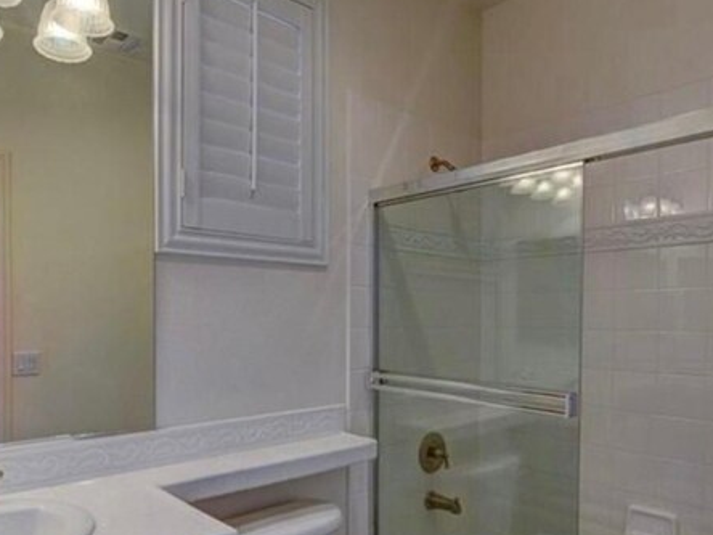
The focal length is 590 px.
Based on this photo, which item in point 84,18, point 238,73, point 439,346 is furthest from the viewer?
point 439,346

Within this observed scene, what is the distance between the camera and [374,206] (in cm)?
210

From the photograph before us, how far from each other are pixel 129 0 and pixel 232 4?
0.31 m

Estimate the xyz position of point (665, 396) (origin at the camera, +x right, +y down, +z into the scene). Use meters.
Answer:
(1.03, 0.43, 1.99)

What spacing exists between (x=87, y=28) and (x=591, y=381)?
1955 millimetres

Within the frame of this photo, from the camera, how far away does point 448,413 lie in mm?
2018

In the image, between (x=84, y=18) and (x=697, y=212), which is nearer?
(x=84, y=18)

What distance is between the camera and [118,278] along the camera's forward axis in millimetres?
1488

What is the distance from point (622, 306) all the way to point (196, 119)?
5.12ft

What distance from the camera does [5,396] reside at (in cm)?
131

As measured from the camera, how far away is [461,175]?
1.89 metres

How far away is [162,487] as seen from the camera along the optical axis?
1.39 metres

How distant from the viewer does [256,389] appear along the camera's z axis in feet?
5.75

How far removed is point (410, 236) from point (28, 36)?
4.20 feet

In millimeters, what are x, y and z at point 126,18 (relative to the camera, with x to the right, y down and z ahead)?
(-599, -646, 1521)

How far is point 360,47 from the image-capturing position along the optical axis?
82.2 inches

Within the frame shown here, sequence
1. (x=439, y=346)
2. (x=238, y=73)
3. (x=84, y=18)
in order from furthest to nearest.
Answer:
(x=439, y=346) → (x=238, y=73) → (x=84, y=18)

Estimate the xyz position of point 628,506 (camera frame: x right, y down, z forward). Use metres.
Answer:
(0.93, 0.82, 2.02)

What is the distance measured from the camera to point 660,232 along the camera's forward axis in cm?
202

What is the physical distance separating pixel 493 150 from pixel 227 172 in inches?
50.8

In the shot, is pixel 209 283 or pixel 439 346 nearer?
pixel 209 283

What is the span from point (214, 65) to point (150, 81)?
21 cm
